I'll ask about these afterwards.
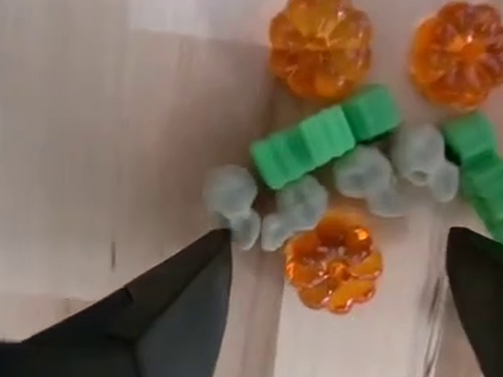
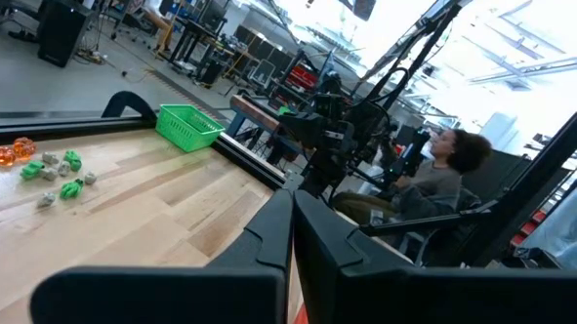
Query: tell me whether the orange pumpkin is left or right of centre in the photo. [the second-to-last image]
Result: right
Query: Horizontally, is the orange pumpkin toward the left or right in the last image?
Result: left
